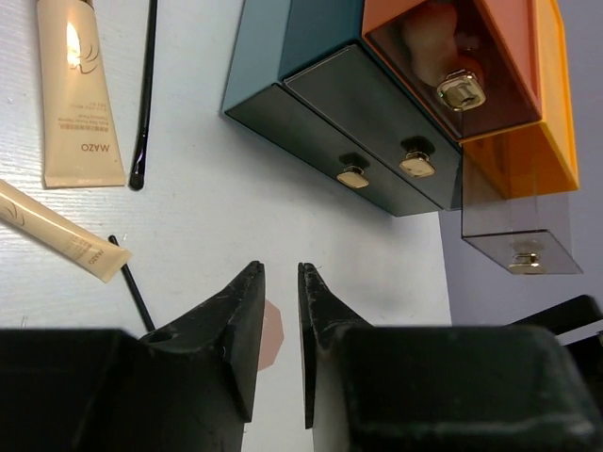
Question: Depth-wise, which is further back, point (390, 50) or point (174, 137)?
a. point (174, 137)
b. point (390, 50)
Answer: a

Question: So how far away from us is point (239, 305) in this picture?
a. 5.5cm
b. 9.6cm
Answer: b

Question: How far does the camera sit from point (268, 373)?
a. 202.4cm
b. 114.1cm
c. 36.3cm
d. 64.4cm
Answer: c

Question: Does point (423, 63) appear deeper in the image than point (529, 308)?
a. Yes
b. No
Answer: b

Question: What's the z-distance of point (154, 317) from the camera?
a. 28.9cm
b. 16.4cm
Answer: a

